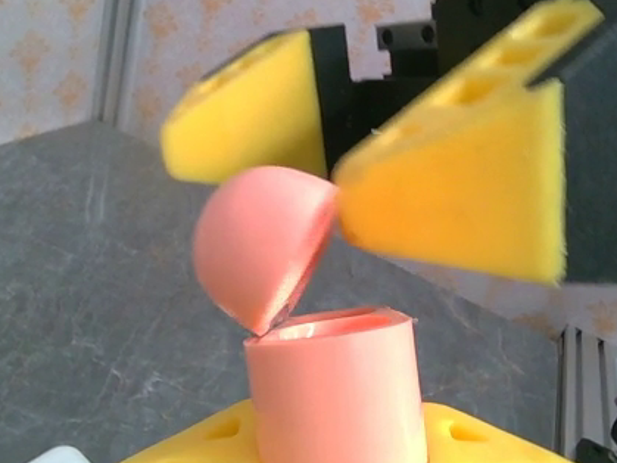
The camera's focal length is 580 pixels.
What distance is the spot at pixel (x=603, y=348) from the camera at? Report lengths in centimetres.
about 70.8 cm
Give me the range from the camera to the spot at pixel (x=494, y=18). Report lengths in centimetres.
about 15.2 cm
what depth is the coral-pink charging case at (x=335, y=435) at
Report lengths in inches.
about 2.5 in
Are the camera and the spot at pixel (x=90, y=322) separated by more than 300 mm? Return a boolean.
true
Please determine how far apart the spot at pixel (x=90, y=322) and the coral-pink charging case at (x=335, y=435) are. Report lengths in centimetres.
about 48.8 cm
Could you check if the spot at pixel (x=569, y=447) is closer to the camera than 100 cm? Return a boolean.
true
